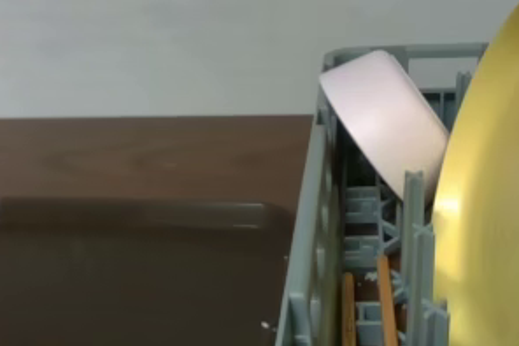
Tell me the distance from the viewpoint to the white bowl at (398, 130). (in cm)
34.6

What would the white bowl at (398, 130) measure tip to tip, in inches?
3.8

